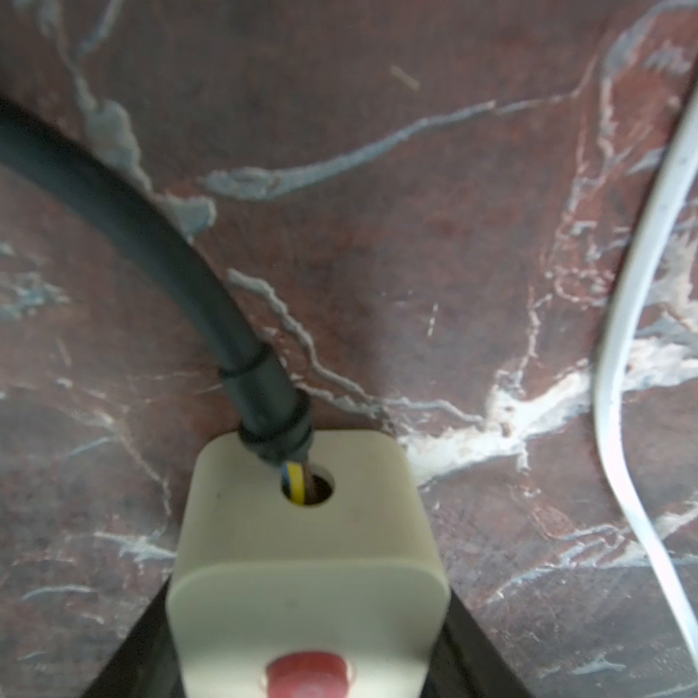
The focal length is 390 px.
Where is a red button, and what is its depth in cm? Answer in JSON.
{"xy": [308, 675], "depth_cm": 6.8}
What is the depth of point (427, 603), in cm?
6.6
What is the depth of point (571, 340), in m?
0.08
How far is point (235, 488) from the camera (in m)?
0.07
